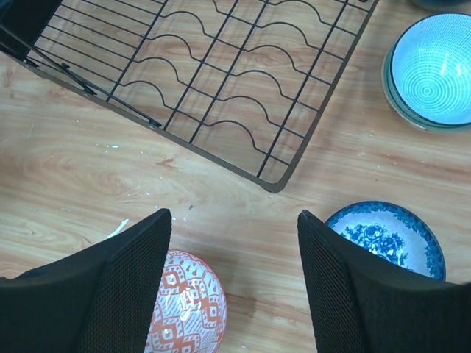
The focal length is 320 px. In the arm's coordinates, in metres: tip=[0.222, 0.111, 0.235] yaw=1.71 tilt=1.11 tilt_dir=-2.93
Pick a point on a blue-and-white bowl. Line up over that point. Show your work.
Blue-and-white bowl: at (451, 65)
Where the gripper would land: (268, 237)
Gap right in the image ≈ 0.198 m
Gap up in the image ≈ 0.173 m
Image right, in the arm's axes = (cos(yaw), sin(yaw)) = (cos(1.71), sin(1.71)) = (-0.139, 0.990)
Image up, in the arm's axes = (-sin(yaw), cos(yaw)) = (-0.990, -0.139)
Move = gap right × image right + gap up × image up = 0.198 × (-0.139, 0.990) + 0.173 × (-0.990, -0.139) = (-0.199, 0.172) m
Goal = tip + move = (0.222, 0.111) + (-0.199, 0.172) = (0.023, 0.283) m
Length of the move = √((-0.199)² + 0.172²) = 0.263 m
Lined up already (within 0.02 m)? 0.263 ≥ 0.02, so no
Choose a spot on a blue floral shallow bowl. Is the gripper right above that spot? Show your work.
Blue floral shallow bowl: at (375, 223)
Where the gripper would land: (268, 237)
Gap right in the image ≈ 0.114 m
Gap up in the image ≈ 0.012 m
Image right, in the arm's axes = (cos(yaw), sin(yaw)) = (cos(1.71), sin(1.71)) = (-0.139, 0.990)
Image up, in the arm's axes = (-sin(yaw), cos(yaw)) = (-0.990, -0.139)
Move = gap right × image right + gap up × image up = 0.114 × (-0.139, 0.990) + 0.012 × (-0.990, -0.139) = (-0.028, 0.111) m
Goal = tip + move = (0.222, 0.111) + (-0.028, 0.111) = (0.194, 0.222) m
Length of the move = √((-0.028)² + 0.111²) = 0.114 m
Lined up (within 0.02 m)? 0.114 ≥ 0.02, so no
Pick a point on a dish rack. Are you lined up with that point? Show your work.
Dish rack: at (217, 70)
Where the gripper would land: (268, 237)
Gap right in the image ≈ -0.063 m
Gap up in the image ≈ 0.214 m
Image right, in the arm's axes = (cos(yaw), sin(yaw)) = (cos(1.71), sin(1.71)) = (-0.139, 0.990)
Image up, in the arm's axes = (-sin(yaw), cos(yaw)) = (-0.990, -0.139)
Move = gap right × image right + gap up × image up = -0.063 × (-0.139, 0.990) + 0.214 × (-0.990, -0.139) = (-0.203, -0.092) m
Goal = tip + move = (0.222, 0.111) + (-0.203, -0.092) = (0.019, 0.019) m
Length of the move = √((-0.203)² + (-0.092)²) = 0.223 m
Lined up (within 0.02 m)? 0.223 ≥ 0.02, so no
